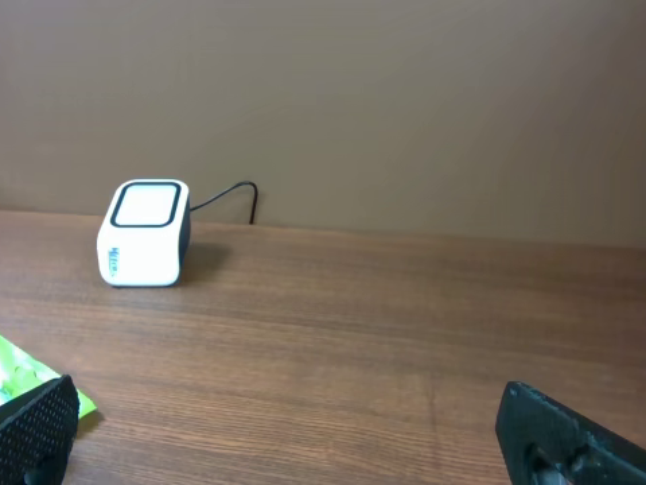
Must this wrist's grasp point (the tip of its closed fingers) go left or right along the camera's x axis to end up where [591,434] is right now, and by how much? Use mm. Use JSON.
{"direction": "right", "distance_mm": 50}

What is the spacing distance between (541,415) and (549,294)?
0.471 m

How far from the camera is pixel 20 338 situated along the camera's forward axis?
381 millimetres

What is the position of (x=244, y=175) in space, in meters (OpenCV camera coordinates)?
(-0.112, -0.094, 0.613)

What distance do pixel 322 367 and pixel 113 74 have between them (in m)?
0.471

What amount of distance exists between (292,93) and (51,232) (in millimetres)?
389

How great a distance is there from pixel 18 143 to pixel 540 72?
2.349ft

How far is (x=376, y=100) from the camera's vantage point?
0.556 m

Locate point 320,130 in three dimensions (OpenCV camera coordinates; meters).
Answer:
(-0.004, -0.148, 0.578)

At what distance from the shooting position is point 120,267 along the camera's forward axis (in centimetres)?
45.8

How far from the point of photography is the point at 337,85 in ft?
1.808

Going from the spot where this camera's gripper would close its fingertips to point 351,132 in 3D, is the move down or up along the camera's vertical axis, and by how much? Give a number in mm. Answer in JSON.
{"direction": "up", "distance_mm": 178}

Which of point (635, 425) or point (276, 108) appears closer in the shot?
point (635, 425)

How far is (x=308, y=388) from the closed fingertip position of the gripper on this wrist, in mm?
270

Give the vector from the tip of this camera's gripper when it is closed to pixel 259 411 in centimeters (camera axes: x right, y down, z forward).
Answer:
(-4.1, 9.3, 23.1)

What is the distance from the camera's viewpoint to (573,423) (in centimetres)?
7.5

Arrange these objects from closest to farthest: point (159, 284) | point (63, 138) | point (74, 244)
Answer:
point (159, 284), point (74, 244), point (63, 138)

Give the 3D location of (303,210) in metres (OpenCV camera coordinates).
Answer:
(-0.029, -0.046, 0.631)

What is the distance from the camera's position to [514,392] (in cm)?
9.2

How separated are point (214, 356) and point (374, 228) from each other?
33.0 centimetres

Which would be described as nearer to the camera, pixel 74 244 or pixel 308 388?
pixel 308 388

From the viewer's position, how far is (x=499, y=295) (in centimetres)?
49.5

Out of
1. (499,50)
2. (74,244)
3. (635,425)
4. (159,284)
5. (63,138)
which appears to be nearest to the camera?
(635,425)

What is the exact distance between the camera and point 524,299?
19.36 inches

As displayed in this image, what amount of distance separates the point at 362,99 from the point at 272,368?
0.356 meters

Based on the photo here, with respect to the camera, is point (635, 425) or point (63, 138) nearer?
point (635, 425)

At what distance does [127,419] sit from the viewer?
1.017ft
